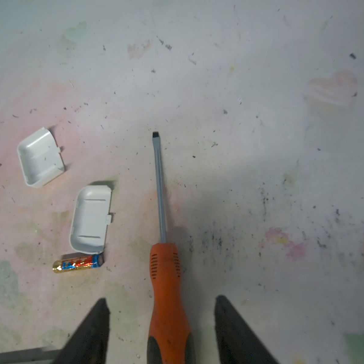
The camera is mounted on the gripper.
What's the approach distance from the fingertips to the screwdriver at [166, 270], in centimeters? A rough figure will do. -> About 4 cm.
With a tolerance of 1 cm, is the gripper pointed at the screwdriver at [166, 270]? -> No.
